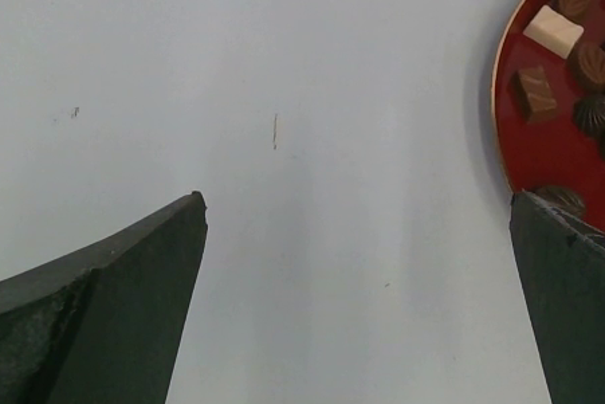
**For someone being photographed and looking back at this camera, is the white block @ (553, 31) on their left or right?**
left

**Which side, right or left, should the arm veer to avoid clipping the round red plate @ (541, 153)?**
left

